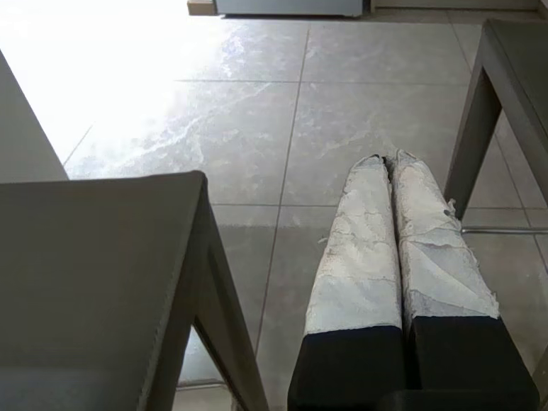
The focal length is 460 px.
Which is further off, the surface at (174, 120) or the surface at (132, 75)? Tell me briefly.
Answer: the surface at (132, 75)
Which is further off, the surface at (405, 96) or the surface at (313, 249)? Tell me briefly.
Answer: the surface at (405, 96)
Which is further off, the surface at (10, 302) or the surface at (223, 103)? Tell me briefly.
Answer: the surface at (223, 103)
Could you estimate how far the surface at (324, 108) is from the camera, in feet? Tell me briefly.
Answer: Depth: 4.6 feet.
